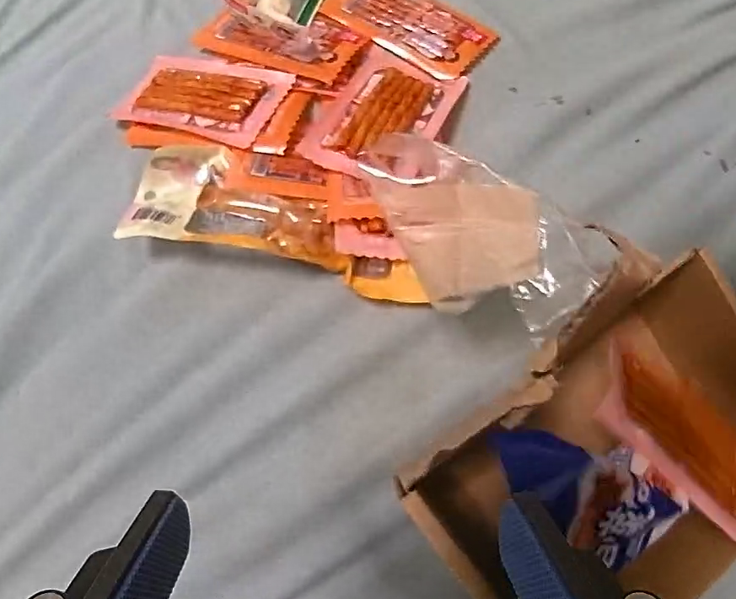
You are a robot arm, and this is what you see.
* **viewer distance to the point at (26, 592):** 22.4 centimetres.
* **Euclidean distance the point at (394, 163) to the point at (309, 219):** 9.0 centimetres.
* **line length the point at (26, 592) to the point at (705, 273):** 40.0 centimetres.
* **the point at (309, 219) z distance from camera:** 26.1 centimetres.
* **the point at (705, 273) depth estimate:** 19.8 centimetres.
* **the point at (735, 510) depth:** 17.9 centimetres.
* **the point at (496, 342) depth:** 25.8 centimetres.
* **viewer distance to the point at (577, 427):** 23.8 centimetres.
